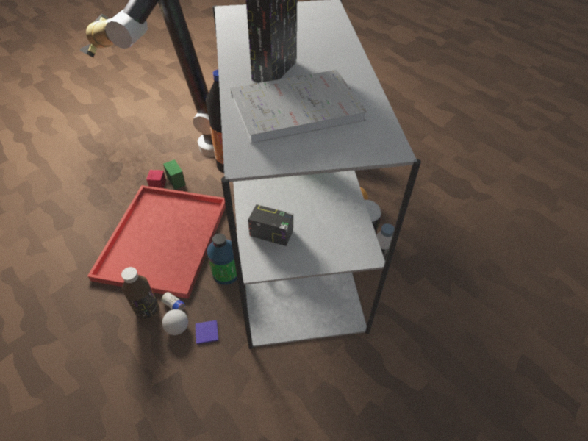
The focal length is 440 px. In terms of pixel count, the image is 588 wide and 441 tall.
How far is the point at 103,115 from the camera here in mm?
1502

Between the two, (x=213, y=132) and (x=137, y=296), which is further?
(x=213, y=132)

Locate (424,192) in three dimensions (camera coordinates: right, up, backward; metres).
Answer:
(0.378, 0.082, -1.277)

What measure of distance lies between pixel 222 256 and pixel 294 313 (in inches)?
8.30

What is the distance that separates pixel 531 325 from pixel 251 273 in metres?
0.672

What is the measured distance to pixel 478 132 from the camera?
1.457 meters

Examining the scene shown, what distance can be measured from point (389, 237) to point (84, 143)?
39.70 inches

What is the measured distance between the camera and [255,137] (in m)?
0.619

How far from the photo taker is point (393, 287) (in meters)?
1.067

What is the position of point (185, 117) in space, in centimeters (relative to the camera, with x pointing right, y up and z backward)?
(-36.9, 35.1, -150.0)

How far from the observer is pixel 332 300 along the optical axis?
103.4 cm

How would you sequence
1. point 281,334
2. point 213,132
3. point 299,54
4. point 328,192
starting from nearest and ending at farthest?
1. point 299,54
2. point 328,192
3. point 281,334
4. point 213,132

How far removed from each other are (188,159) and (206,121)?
0.150 meters

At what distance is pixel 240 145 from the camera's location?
62.1 cm

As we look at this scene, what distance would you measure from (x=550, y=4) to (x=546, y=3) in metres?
0.017

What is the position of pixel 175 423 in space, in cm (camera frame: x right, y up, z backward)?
(-23.2, -39.7, -86.1)

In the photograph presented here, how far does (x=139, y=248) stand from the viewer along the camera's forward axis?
1133mm

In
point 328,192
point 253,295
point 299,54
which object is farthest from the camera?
point 253,295

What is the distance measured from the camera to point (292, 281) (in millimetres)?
1067

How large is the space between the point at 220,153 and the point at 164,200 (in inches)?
8.08

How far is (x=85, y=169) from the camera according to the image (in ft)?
4.358

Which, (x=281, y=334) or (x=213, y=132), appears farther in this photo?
(x=213, y=132)
